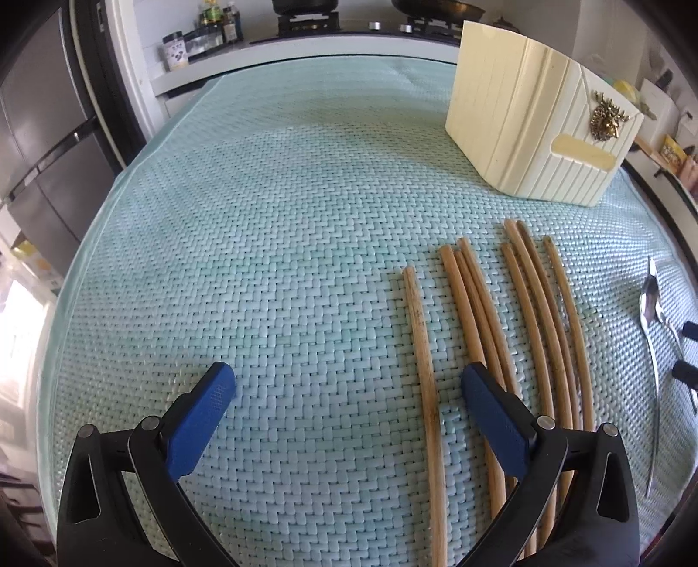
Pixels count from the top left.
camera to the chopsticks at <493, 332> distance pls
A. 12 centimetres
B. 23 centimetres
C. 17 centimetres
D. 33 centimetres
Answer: A
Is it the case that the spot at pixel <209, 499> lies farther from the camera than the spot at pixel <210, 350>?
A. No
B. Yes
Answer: A
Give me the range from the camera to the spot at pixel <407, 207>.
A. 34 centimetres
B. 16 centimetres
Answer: B
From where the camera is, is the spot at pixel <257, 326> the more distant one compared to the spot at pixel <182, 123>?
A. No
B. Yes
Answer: A
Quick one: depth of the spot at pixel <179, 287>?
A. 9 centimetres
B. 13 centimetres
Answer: B
